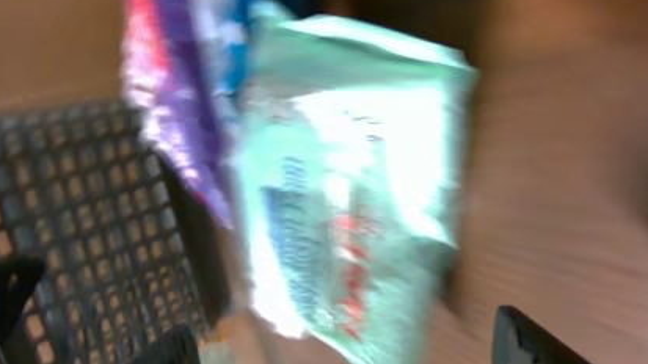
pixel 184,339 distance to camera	9.0 cm
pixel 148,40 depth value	23.3 cm
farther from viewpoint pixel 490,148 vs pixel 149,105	pixel 149,105
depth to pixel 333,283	15.6 cm
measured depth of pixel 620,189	9.9 cm
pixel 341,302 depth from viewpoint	15.8 cm
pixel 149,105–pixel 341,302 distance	15.8 cm
